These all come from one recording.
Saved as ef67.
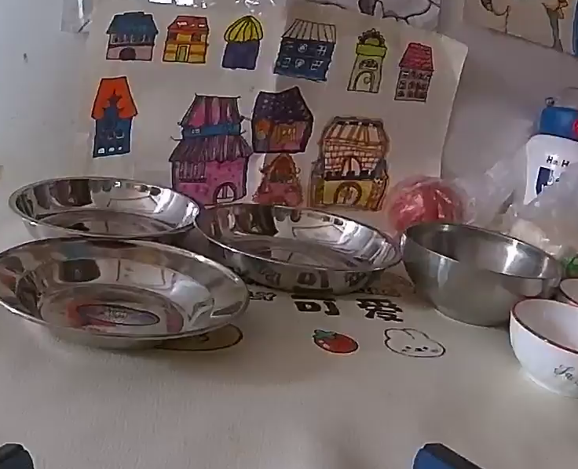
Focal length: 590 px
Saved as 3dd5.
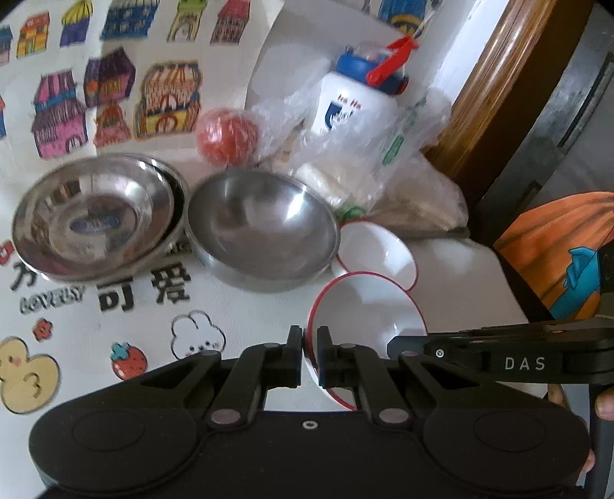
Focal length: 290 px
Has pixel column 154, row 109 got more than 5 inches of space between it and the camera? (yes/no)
Yes.
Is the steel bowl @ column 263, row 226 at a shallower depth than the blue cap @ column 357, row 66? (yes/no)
Yes.
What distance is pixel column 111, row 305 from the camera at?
About 6.9 inches.
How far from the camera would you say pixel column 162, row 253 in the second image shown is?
About 7.5 inches.
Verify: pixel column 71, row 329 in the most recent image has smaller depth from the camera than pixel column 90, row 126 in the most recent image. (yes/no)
Yes.
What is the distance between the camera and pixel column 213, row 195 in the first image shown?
About 23.1 inches.
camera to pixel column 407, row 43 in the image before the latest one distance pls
About 22.6 inches.
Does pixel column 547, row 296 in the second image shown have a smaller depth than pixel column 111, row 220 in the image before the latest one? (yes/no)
No.
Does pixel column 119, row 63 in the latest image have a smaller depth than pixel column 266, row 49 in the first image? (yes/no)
Yes.
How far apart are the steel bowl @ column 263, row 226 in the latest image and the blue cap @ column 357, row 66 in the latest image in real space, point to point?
About 9.3 inches.
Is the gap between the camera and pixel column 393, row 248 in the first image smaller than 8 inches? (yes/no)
No.
